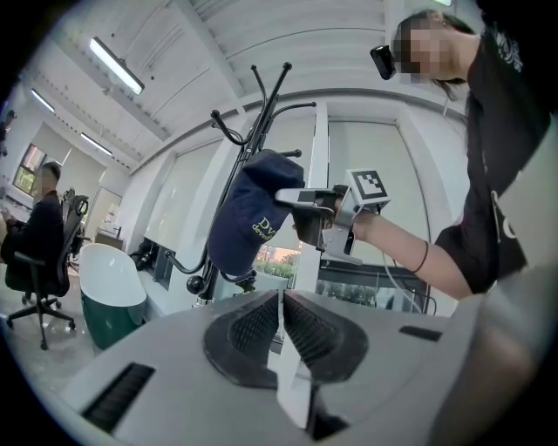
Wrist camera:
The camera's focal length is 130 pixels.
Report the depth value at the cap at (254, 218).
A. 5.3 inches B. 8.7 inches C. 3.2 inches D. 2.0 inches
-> B
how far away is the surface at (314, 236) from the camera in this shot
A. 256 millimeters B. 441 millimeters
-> A
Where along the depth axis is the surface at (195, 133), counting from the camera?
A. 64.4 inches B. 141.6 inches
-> A
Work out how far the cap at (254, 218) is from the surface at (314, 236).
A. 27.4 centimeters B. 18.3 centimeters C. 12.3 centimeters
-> C
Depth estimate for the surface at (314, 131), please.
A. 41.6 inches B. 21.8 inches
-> A
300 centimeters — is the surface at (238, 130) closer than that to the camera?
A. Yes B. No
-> A
